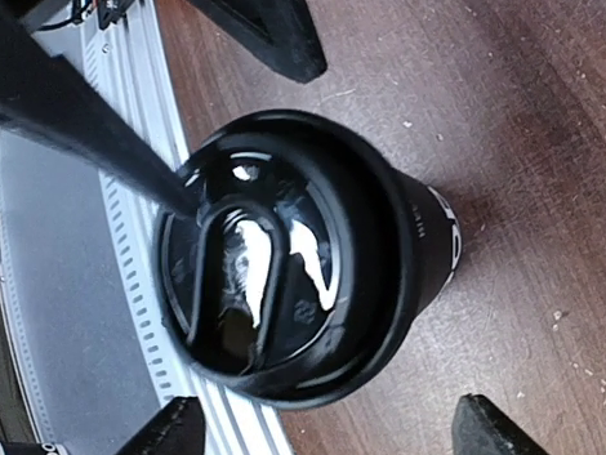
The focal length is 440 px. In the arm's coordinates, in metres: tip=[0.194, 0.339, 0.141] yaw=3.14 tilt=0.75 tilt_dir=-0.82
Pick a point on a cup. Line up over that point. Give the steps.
Cup: pixel (304, 267)
Spot straight below the gripper: (469, 322)
Gap right in the picture ≈ -0.009 m
Gap up in the picture ≈ 0.037 m
Picture right, in the arm's axes = (cos(yaw), sin(yaw)) = (cos(3.14), sin(3.14)) = (-1.000, 0.002)
Picture up, in the arm's axes = (-sin(yaw), cos(yaw)) = (-0.002, -1.000)
Move = gap right × picture right + gap up × picture up = -0.009 × (-1.000, 0.002) + 0.037 × (-0.002, -1.000) = (0.009, -0.037) m
Target = tip + move = (0.194, 0.339) + (0.009, -0.037) = (0.203, 0.302) m
Distance to move = √(0.009² + (-0.037)²) = 0.038 m
Already lined up (within 0.02 m)? 0.038 ≥ 0.02, so no
